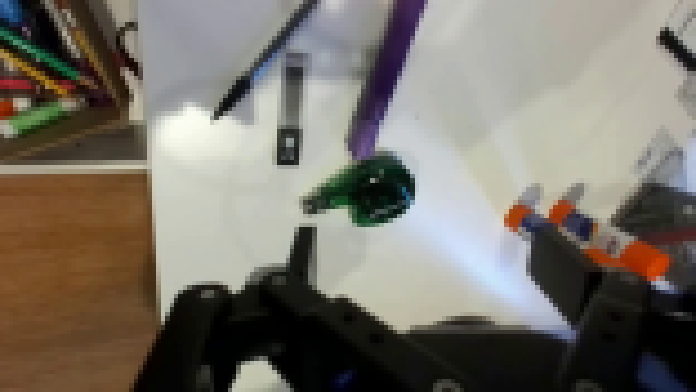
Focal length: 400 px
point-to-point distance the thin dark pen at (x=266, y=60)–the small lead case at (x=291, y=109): 34 mm
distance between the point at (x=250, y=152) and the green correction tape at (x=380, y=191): 99 mm
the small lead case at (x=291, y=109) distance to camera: 253 mm
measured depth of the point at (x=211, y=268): 284 mm
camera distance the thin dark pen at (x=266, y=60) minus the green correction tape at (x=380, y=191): -66 mm
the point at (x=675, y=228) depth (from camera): 453 mm
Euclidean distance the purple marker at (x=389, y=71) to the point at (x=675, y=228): 412 mm
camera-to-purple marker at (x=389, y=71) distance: 258 mm
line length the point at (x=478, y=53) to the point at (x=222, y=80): 183 mm
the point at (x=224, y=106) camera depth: 233 mm
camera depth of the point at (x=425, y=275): 390 mm
